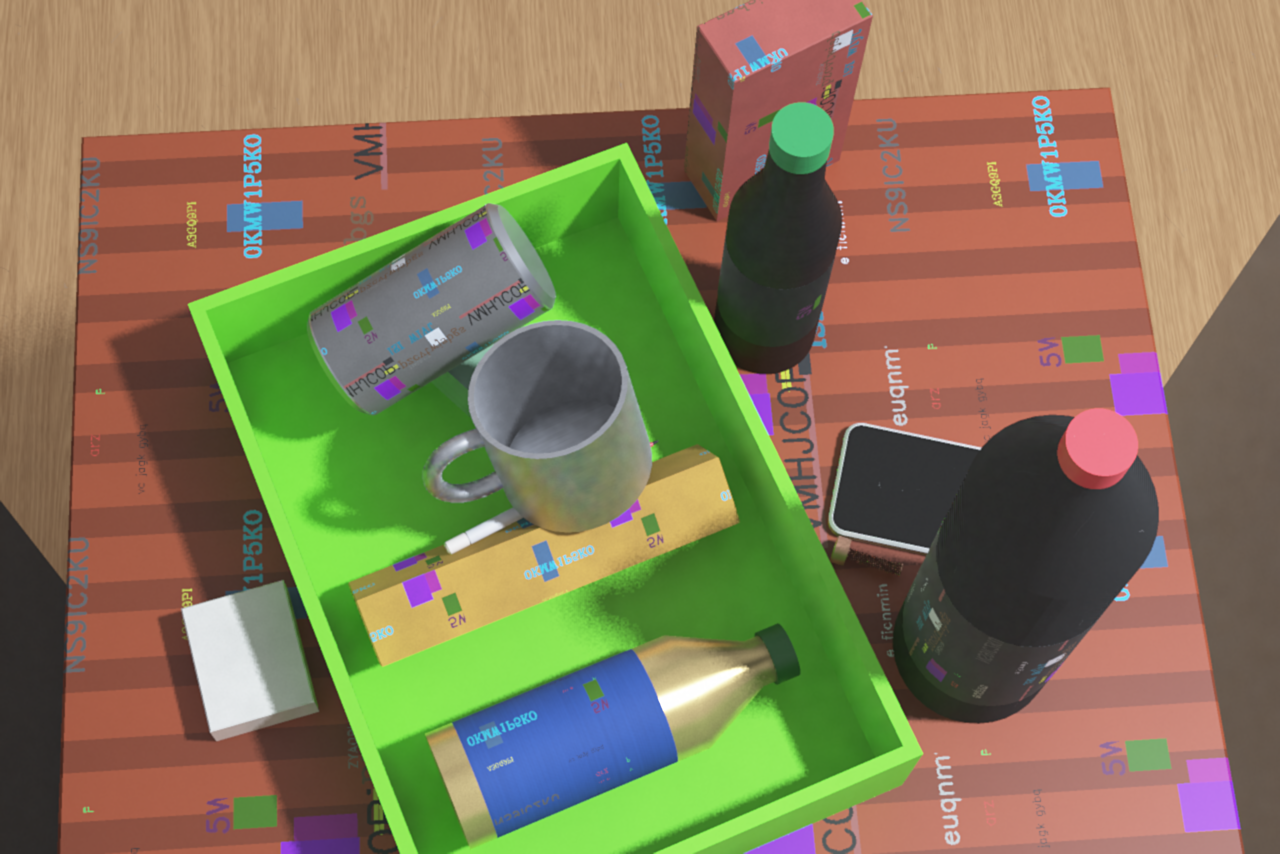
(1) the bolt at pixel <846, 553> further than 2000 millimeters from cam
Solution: no
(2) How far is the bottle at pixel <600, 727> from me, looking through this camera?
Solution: Around 1056 millimeters.
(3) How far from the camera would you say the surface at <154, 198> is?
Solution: Its depth is about 1235 millimeters.
